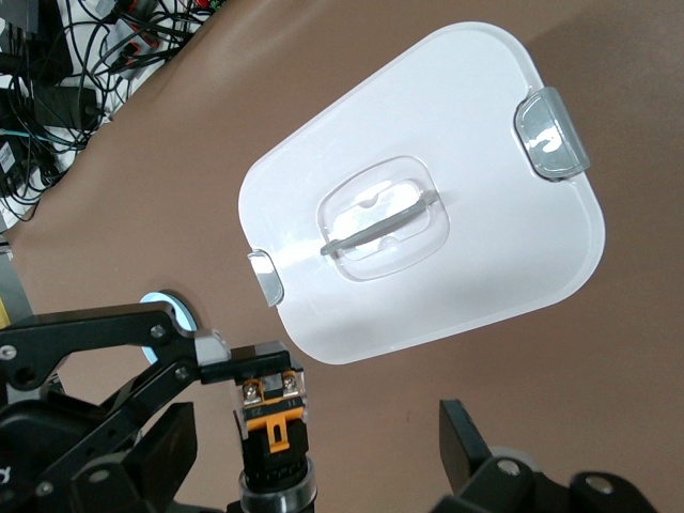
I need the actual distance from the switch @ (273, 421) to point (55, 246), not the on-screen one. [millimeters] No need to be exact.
The distance of the switch @ (273, 421) from point (55, 246) is about 1035 mm.
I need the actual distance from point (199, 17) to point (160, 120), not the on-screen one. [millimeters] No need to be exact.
The distance of point (199, 17) from point (160, 120) is about 186 mm.
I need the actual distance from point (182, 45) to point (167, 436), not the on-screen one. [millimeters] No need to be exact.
The distance of point (182, 45) from point (167, 436) is about 710 mm.
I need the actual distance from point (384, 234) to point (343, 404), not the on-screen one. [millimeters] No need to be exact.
The distance of point (384, 234) from point (343, 404) is about 360 mm.
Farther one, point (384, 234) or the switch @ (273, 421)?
Between point (384, 234) and the switch @ (273, 421), the greater distance from the camera belongs to point (384, 234).
